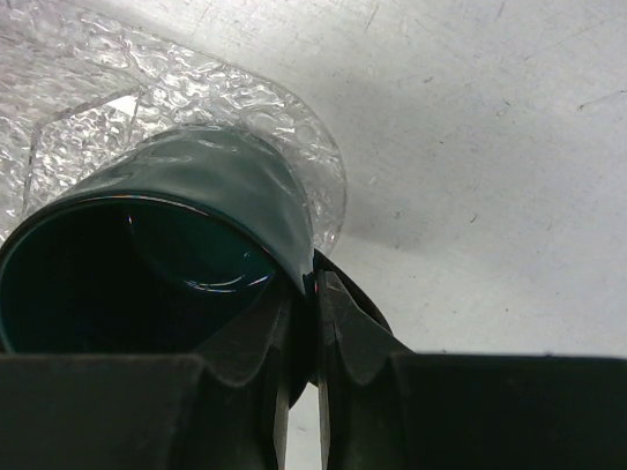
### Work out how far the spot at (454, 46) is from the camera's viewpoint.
7.5 inches

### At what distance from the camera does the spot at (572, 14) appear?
7.2 inches

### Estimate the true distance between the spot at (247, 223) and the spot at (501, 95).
5.6 inches

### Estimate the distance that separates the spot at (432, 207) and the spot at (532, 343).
4.1 inches

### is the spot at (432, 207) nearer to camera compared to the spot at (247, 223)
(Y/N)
N

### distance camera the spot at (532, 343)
10.0 inches

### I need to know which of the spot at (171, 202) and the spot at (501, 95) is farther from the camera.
the spot at (501, 95)

